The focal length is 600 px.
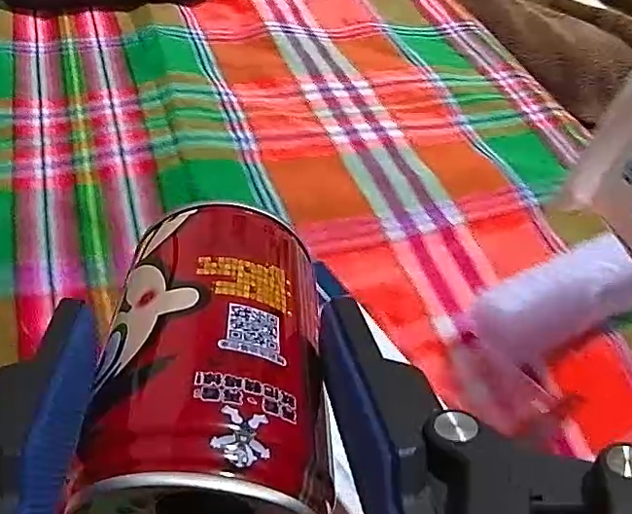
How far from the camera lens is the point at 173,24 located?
33.7 cm

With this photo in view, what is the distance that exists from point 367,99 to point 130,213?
0.16 meters

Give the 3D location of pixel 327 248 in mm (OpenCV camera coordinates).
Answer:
(5, -3, 254)

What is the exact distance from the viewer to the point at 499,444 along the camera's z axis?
0.275 feet

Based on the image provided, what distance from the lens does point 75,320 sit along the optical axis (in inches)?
4.19

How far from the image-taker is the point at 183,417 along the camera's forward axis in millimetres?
95

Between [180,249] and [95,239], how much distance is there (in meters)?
0.12

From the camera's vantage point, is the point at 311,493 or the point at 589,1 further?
the point at 589,1

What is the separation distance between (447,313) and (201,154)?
0.13 metres

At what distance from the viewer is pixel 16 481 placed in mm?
70

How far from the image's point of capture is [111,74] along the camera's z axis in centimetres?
29.5

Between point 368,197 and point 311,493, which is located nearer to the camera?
point 311,493

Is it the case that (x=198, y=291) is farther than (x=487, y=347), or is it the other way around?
(x=487, y=347)

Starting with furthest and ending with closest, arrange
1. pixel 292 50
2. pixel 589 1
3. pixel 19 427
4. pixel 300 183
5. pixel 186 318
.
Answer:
pixel 589 1
pixel 292 50
pixel 300 183
pixel 186 318
pixel 19 427

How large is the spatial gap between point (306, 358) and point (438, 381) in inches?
4.77

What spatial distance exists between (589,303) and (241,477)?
7.54 inches

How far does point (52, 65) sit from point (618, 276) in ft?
1.00

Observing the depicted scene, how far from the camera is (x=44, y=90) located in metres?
0.28

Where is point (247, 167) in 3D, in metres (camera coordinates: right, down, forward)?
(-0.031, -0.041, 0.273)

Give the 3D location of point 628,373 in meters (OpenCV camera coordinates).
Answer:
(0.146, 0.058, 0.248)

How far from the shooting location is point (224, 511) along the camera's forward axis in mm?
93

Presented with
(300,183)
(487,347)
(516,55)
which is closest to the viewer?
(487,347)

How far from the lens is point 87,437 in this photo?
95mm
